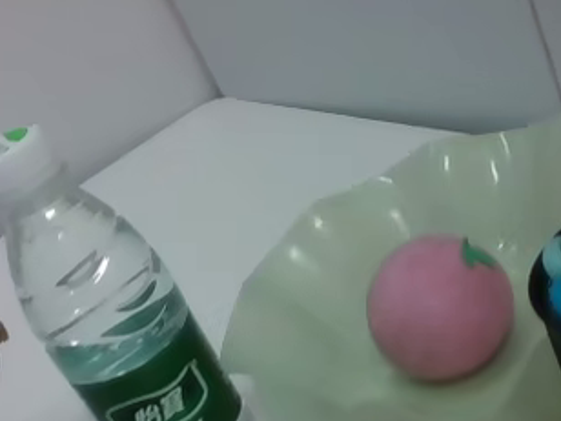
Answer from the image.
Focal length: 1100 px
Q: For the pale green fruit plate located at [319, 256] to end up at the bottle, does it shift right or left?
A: Left
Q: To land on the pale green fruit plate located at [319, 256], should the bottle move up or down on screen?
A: Up
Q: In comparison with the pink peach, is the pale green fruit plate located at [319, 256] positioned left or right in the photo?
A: Left
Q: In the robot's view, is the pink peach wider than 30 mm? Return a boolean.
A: True
